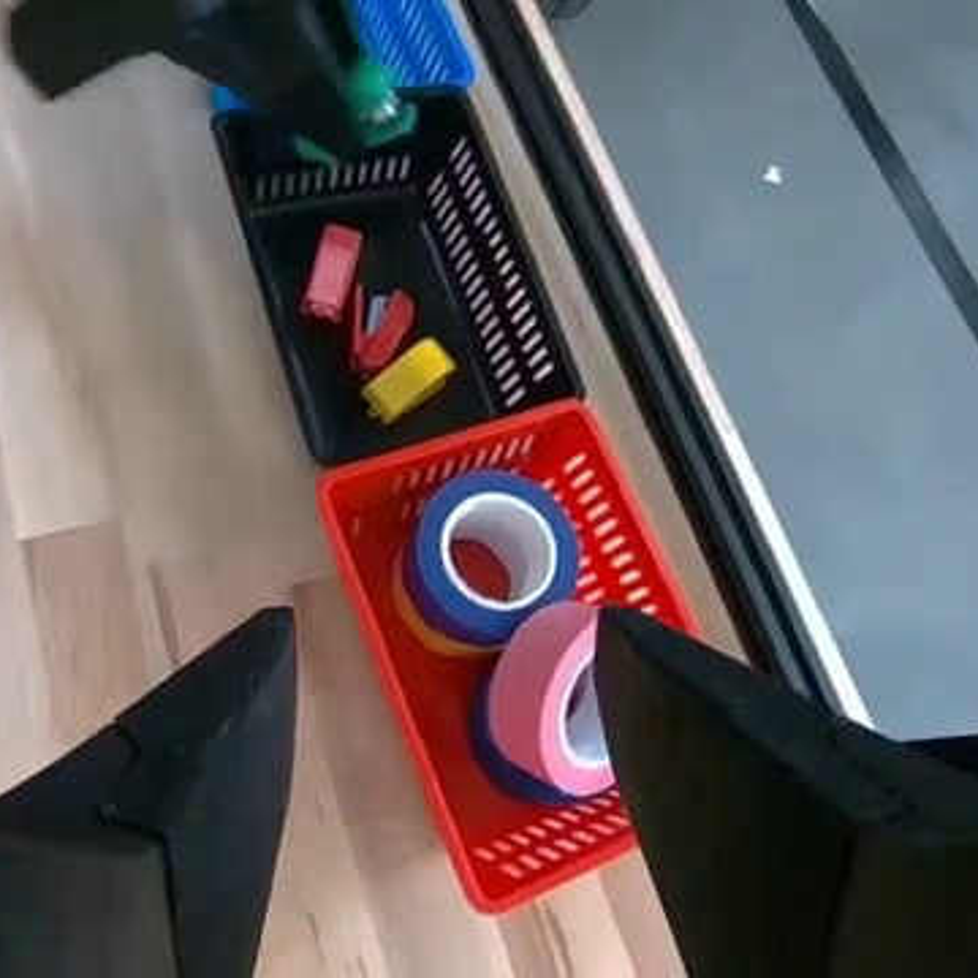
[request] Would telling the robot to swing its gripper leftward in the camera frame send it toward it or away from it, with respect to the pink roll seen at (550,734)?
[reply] away from it
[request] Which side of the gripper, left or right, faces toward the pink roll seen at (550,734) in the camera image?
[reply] right
